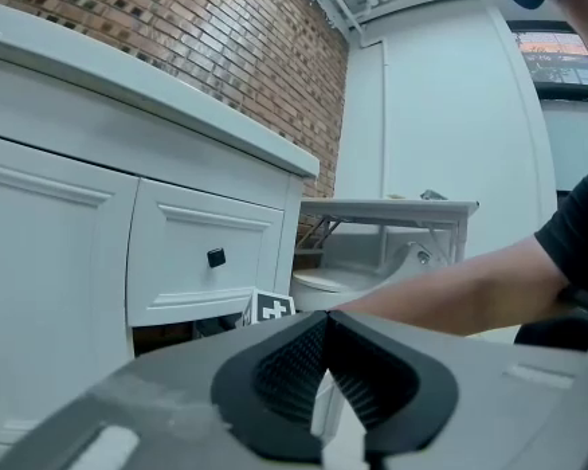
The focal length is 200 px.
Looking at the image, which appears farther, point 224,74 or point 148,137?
point 224,74

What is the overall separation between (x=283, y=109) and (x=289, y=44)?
484 millimetres

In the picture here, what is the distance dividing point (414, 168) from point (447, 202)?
73.0cm

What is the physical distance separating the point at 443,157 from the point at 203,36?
1.415 m

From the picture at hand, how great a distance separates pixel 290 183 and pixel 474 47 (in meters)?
1.757

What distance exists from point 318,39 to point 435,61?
3.010ft

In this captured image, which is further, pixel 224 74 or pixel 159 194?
pixel 224 74

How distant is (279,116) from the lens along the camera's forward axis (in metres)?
1.000

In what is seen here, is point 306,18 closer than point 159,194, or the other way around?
point 159,194

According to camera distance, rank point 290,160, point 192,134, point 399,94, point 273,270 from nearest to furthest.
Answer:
point 192,134 → point 290,160 → point 273,270 → point 399,94

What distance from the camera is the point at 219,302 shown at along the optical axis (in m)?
0.375

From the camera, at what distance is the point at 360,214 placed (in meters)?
0.725

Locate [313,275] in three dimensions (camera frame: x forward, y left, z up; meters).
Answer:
(0.901, -0.085, -0.183)

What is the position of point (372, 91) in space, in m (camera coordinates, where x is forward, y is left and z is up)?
(1.253, -0.596, 1.101)

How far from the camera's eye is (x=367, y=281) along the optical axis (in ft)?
2.652

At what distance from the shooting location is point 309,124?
1.173 m

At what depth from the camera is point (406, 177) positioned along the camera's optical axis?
1.088m

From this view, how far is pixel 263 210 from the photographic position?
0.422m

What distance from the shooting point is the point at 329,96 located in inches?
50.33

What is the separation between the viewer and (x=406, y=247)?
718 mm

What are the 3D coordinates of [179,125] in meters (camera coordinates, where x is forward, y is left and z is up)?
(0.276, 0.189, 0.168)

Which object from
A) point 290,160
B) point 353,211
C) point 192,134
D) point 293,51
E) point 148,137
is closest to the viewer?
point 148,137

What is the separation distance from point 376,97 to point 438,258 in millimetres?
1281
